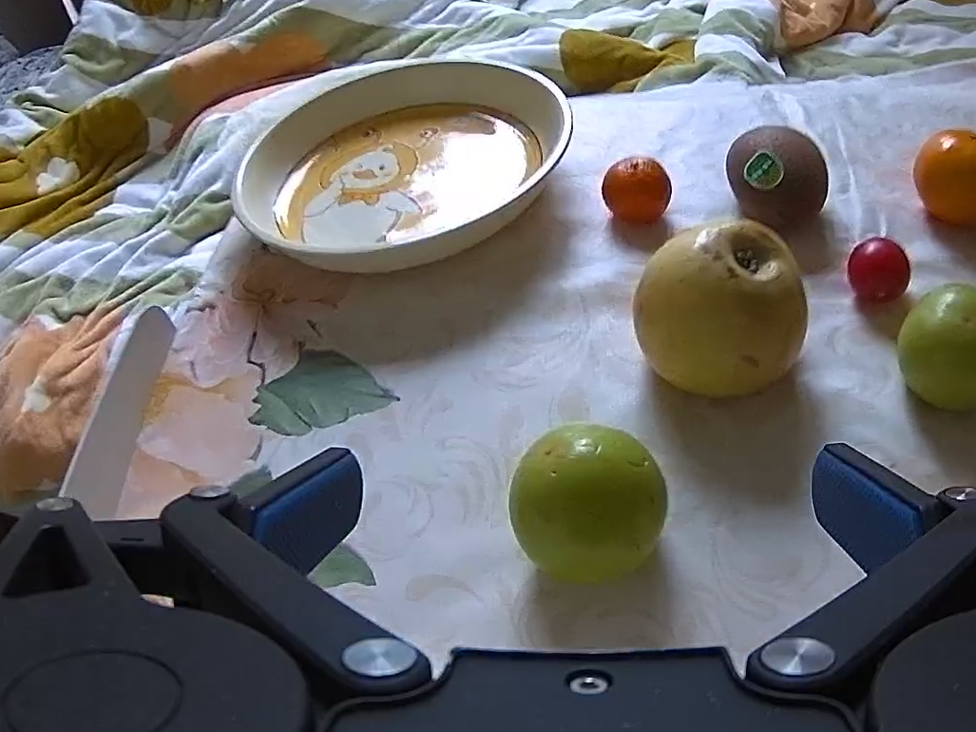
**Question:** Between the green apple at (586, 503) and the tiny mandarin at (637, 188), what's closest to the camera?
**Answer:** the green apple

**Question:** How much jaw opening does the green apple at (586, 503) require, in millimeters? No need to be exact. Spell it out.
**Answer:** forty-nine millimetres

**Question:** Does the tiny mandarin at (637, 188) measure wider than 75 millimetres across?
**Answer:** nope

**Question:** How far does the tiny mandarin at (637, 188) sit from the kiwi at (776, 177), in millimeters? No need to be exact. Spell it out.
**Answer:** sixty-nine millimetres

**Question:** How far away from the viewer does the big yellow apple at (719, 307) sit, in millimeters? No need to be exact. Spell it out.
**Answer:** two hundred forty-nine millimetres

